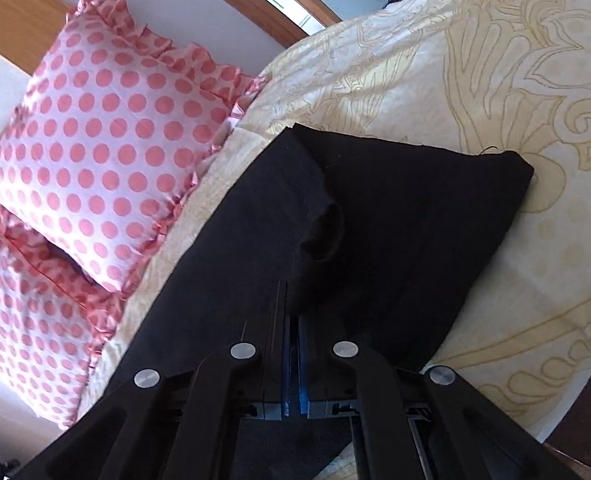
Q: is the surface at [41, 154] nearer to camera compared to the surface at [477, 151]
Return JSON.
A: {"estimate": false}
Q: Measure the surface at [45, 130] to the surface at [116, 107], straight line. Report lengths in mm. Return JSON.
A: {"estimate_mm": 128}
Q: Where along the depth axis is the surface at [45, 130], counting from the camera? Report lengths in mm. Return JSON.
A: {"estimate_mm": 324}
